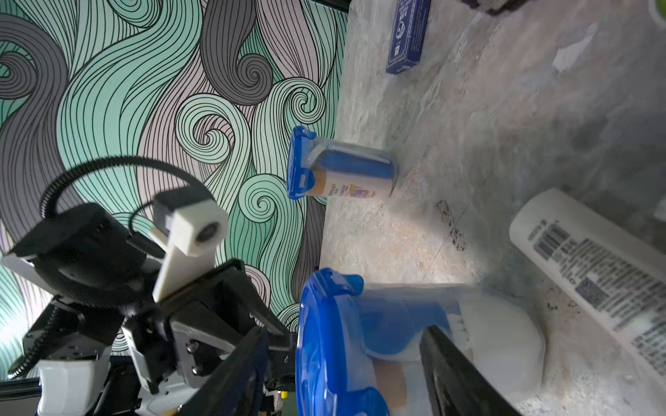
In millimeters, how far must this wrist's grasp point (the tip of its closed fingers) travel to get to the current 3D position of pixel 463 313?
90

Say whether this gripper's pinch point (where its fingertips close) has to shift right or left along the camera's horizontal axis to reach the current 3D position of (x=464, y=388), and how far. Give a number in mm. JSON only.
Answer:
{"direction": "right", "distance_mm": 35}

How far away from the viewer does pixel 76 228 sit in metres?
0.188

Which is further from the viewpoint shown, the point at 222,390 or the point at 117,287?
the point at 117,287

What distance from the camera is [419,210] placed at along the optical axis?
10.89 inches

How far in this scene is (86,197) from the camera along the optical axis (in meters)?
0.567

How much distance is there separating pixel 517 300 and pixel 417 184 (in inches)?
5.90

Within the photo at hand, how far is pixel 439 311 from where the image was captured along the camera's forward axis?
0.139 m

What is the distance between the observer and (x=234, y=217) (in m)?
0.674

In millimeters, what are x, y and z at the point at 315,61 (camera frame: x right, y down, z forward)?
(-65, -378, 656)

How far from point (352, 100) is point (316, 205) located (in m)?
0.317

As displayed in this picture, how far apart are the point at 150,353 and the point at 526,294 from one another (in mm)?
279

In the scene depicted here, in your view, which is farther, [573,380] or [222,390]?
[573,380]

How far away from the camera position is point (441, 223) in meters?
0.241

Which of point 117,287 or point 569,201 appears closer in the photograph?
point 569,201

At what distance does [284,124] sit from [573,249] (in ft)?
2.149

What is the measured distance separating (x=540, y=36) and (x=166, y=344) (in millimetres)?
358

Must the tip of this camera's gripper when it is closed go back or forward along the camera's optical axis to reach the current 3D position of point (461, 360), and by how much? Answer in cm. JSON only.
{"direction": "back", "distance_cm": 2.0}

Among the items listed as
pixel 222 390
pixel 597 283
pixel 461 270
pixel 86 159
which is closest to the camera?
pixel 222 390

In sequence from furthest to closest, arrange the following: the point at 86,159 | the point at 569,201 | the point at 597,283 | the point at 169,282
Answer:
the point at 86,159 → the point at 169,282 → the point at 569,201 → the point at 597,283

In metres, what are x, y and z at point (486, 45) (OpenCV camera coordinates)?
(0.131, -0.133, 0.208)

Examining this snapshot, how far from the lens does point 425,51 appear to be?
0.291 m

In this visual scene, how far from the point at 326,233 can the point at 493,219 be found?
19.79 inches

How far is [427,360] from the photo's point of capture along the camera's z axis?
0.092 m

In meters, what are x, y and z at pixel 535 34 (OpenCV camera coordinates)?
(0.143, -0.116, 0.169)

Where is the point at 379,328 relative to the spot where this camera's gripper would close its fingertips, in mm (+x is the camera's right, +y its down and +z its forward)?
(20, 9, 27)

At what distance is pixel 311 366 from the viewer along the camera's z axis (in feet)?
0.400
